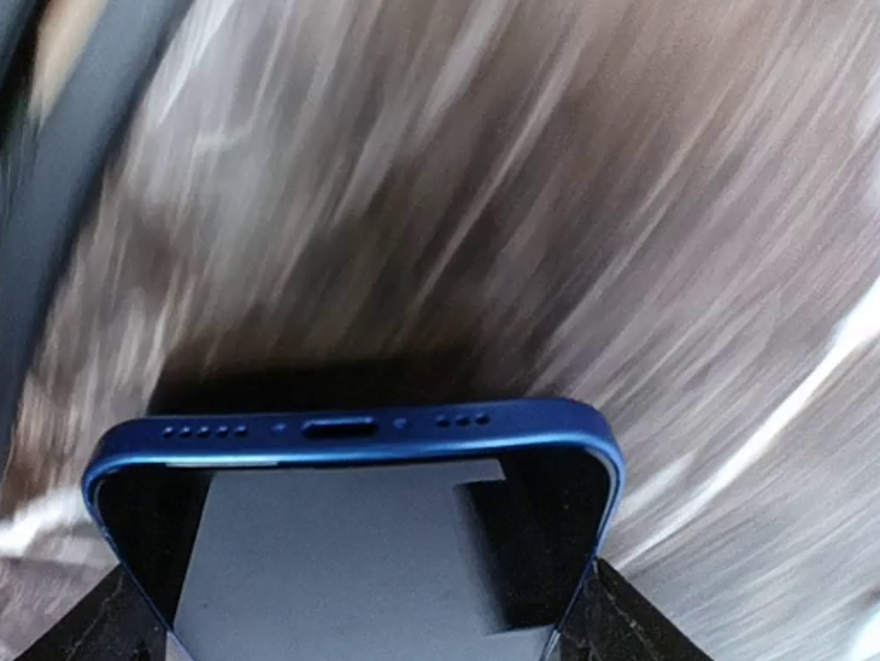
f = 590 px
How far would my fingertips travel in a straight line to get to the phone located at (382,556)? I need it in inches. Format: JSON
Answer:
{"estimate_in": 0.9}
